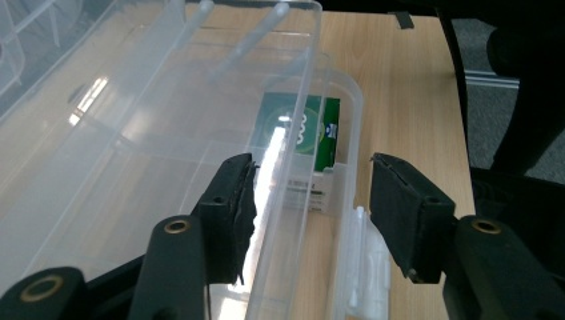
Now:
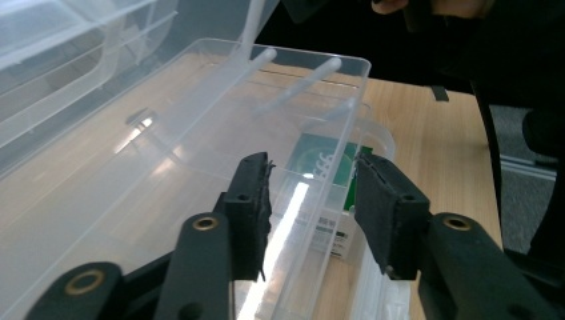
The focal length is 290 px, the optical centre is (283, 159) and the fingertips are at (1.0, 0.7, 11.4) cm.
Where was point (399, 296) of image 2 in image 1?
[379, 243]
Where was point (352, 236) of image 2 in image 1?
[330, 193]
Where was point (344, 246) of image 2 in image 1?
[323, 202]
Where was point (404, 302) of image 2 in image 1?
[384, 247]
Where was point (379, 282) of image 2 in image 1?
[359, 230]
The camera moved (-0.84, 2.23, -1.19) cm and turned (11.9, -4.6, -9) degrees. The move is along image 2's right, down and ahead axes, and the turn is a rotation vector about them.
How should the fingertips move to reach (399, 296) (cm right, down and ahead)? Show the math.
Same point in image 1: (379, 243)
Lens distortion: small
Corrected for the turn = (379, 243) rotated by (-11.9, 4.6, 9) degrees = (395, 336)
Parallax in y = 336 - 296 = 40 px
Pixels from centre = 336 - 159 = 177 px
Depth = (focal length × move down - pixels from centre × move ahead) / parallax = (290 × 2.23 - 177 × (-1.19)) / 40 = (646.7 - (-210.63)) / 40 = 857.33 / 40 = 21.4 cm
Right of the camera = (x - centre x) × depth / focal length = (399 - 283) × 21.4 / 290 = 8.6 cm
Down from the camera = (y - centre y) × depth / focal length = (296 - 159) × 21.4 / 290 = 10.1 cm
Offset = (right, down, depth) - fingertips = (8.6, 10.1, 21.4) - (1.0, 0.7, 11.4) = (7.6, 9.4, 10.0) cm
Between the fingers? no
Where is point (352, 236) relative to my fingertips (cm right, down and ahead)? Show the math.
Same point in image 1: (330, 193)
Lens distortion: small
Corrected for the turn = (330, 193) rotated by (-11.9, 4.6, 9) degrees = (346, 267)
Parallax in y = 267 - 236 = 31 px
Pixels from centre = 267 - 159 = 108 px
Depth = (focal length × move down - pixels from centre × move ahead) / parallax = (290 × 2.23 - 108 × (-1.19)) / 31 = (646.7 - (-128.52)) / 31 = 775.22 / 31 = 25.0 cm
Right of the camera = (x - centre x) × depth / focal length = (352 - 283) × 25.0 / 290 = 5.9 cm
Down from the camera = (y - centre y) × depth / focal length = (236 - 159) × 25.0 / 290 = 6.6 cm
Offset = (right, down, depth) - fingertips = (5.9, 6.6, 25.0) - (1.0, 0.7, 11.4) = (4.9, 5.9, 13.6) cm
Between the fingers? no
